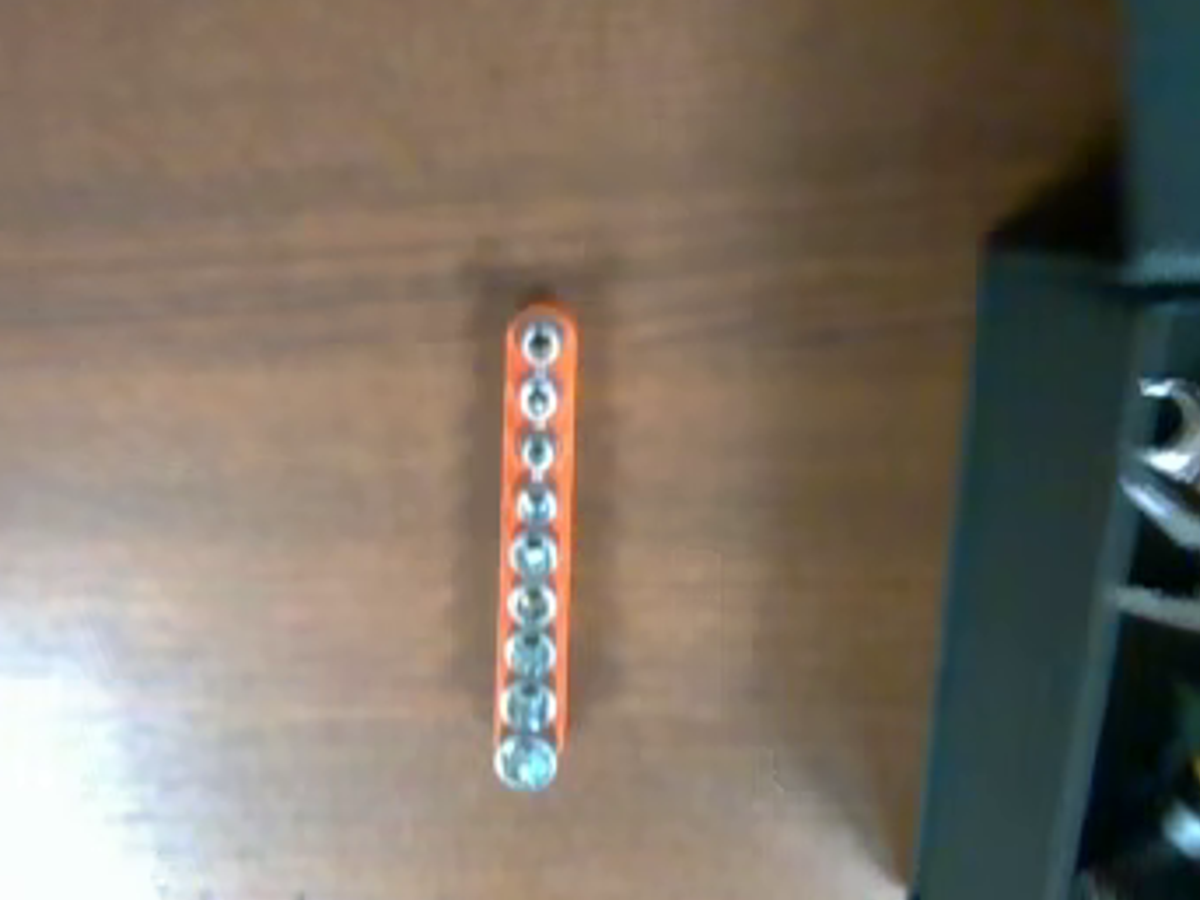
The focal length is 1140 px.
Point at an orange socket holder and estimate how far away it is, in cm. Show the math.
Location: (533, 740)
Endpoints: (530, 789), (543, 303)
Span in the image = sqrt((543 - 530)^2 + (789 - 303)^2) = 486 px
Actual span ≈ 12.2 cm
Distance = focal length * actual span / span in the image = 1140 * 12.2 / 486 = 28.6 cm
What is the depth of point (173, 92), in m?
0.263
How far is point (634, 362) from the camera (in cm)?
27.5
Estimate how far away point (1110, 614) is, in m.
0.205
